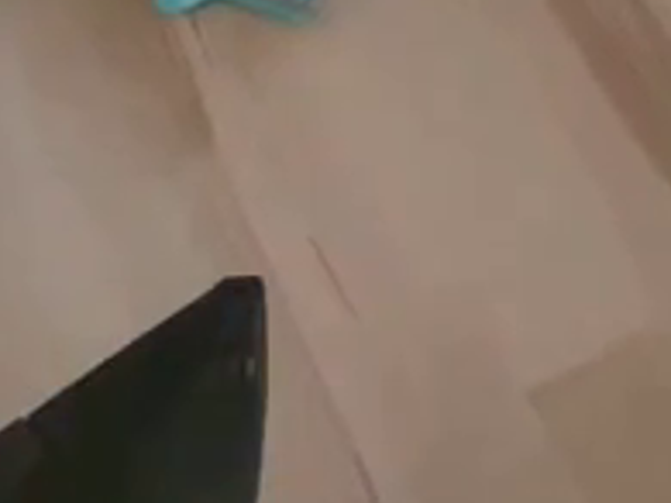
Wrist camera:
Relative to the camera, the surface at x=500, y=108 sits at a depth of 13.0 in.
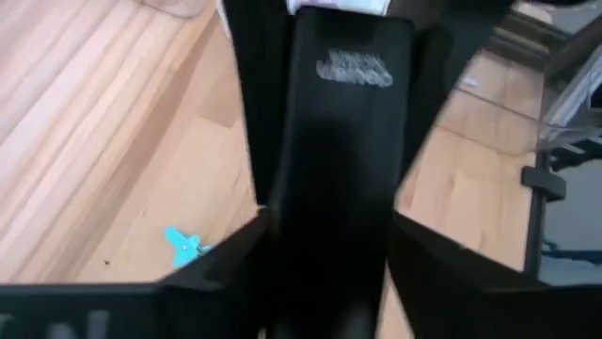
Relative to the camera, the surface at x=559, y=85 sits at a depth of 16.4 in.
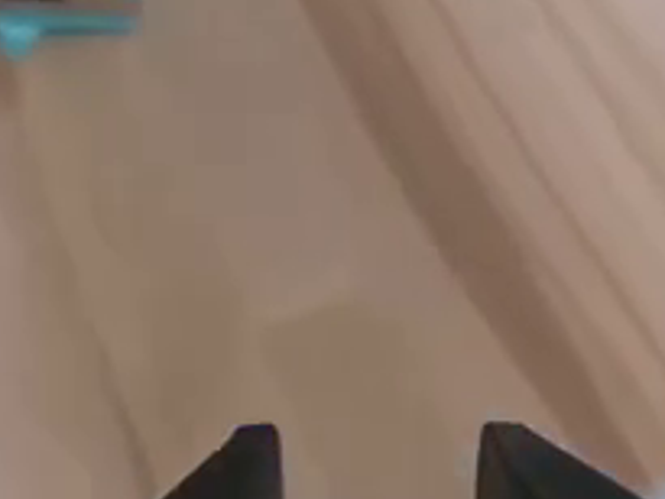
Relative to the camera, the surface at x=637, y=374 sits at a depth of 13.2 in.
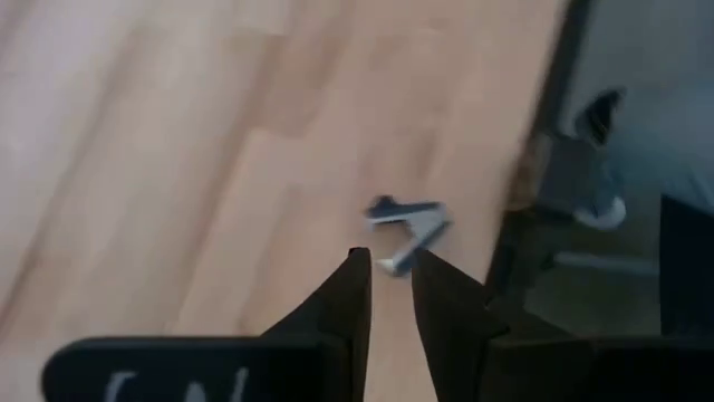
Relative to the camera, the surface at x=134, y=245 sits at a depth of 10.9 in.
